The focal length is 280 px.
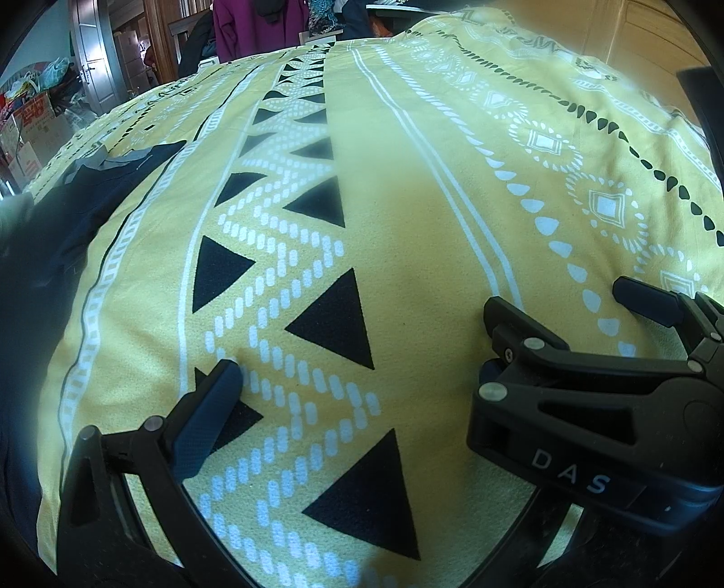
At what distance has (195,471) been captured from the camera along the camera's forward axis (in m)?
0.07

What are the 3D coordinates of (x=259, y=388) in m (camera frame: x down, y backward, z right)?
(0.041, -0.108, -0.042)

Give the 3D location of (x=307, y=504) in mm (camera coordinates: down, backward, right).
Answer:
(80, -81, -19)

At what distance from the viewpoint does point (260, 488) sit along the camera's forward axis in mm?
83

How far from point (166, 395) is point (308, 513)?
0.08 m

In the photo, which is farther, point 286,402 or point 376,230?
point 376,230

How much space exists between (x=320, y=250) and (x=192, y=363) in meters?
0.09

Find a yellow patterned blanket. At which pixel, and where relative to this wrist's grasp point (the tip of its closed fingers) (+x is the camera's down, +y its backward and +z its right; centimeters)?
(407, 203), offset (-8.9, -3.5, 3.1)

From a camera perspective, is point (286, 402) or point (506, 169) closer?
point (286, 402)

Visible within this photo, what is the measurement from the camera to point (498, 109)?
0.26m

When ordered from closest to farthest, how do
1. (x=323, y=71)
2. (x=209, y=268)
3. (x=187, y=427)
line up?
(x=187, y=427), (x=209, y=268), (x=323, y=71)

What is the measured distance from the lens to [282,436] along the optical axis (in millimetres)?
97

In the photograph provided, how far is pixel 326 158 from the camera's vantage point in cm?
19.7

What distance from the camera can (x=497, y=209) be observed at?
162mm

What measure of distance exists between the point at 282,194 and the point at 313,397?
128mm

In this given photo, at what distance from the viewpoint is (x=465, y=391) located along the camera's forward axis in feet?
0.35

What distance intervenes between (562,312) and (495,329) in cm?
5.4

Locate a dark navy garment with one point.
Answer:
[59,235]

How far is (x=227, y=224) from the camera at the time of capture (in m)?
0.16
